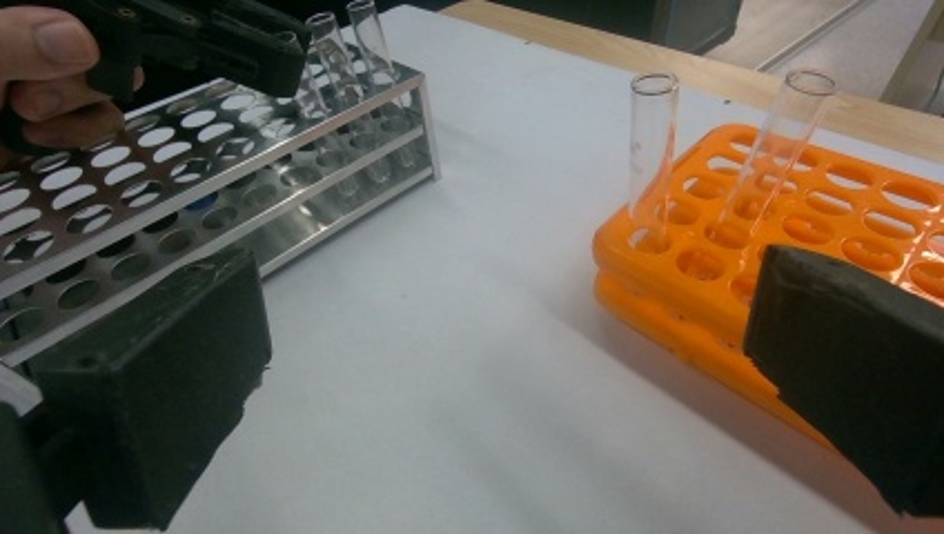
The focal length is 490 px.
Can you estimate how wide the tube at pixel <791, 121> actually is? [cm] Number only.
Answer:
1.5
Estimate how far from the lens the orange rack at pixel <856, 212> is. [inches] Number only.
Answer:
7.9
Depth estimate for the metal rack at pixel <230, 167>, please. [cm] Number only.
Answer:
22.7
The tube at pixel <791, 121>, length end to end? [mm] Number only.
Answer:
71
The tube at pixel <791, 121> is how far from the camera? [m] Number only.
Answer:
0.155
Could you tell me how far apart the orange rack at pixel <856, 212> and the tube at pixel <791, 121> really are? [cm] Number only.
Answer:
7.8
